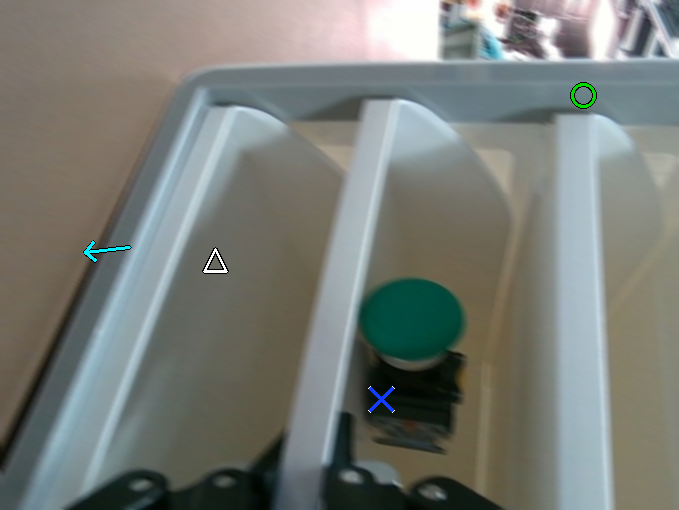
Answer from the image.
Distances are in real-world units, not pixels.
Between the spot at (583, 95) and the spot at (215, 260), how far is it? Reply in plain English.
The vector from the spot at (215, 260) to the spot at (583, 95) has a length of 153mm.
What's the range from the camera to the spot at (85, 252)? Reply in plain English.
Relative to the camera, the spot at (85, 252) sits at a depth of 164mm.
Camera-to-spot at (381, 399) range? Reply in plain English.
The depth of the spot at (381, 399) is 192mm.
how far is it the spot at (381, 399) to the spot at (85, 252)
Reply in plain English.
The direct distance between the spot at (381, 399) and the spot at (85, 252) works out to 120mm.
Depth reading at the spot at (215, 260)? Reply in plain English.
The camera sees the spot at (215, 260) at a depth of 202mm.
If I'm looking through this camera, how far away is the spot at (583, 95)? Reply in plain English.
In camera coordinates, the spot at (583, 95) has a depth of 171mm.
